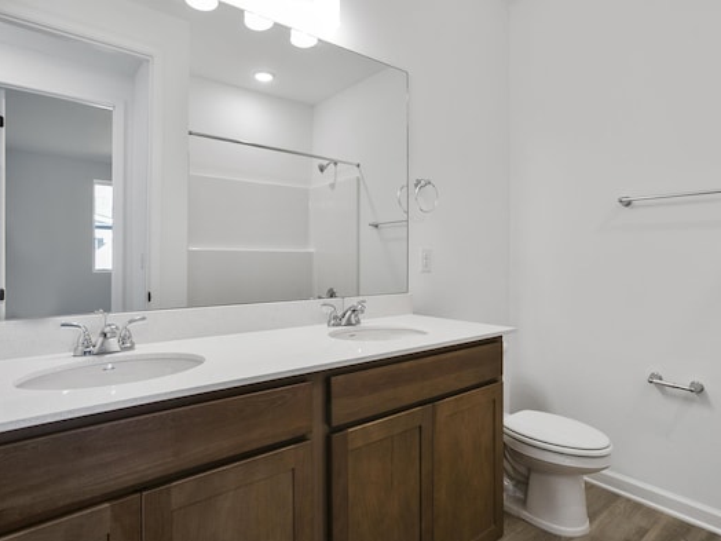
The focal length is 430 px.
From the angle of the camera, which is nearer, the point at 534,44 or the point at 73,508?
the point at 73,508

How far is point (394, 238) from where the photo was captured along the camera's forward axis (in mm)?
1926

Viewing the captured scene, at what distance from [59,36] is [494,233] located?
1.99 metres

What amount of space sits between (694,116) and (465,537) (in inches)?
73.9

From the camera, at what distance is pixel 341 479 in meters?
1.06

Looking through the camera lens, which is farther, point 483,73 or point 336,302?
point 483,73

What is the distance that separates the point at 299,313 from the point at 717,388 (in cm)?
171

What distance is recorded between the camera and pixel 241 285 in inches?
59.0

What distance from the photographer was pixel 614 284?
201 centimetres

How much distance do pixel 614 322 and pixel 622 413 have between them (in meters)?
0.43

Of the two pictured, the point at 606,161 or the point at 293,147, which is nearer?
the point at 293,147

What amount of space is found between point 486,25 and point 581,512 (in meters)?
2.37

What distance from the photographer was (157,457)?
0.80 meters

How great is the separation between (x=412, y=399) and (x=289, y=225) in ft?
2.65

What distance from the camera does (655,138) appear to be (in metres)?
1.86

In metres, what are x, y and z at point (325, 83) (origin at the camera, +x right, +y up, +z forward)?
(-0.14, 0.75, 1.71)

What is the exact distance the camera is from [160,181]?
4.45 ft

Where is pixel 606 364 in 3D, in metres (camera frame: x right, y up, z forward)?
(1.19, -0.45, 2.04)

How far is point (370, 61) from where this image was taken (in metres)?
1.83

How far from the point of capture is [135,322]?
126 cm

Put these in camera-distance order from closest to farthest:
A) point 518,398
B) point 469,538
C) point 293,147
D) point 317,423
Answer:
point 317,423 → point 469,538 → point 293,147 → point 518,398

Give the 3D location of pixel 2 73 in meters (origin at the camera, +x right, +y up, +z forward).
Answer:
(-0.92, 0.51, 1.12)

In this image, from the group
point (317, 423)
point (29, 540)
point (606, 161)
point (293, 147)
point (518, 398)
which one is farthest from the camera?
point (518, 398)
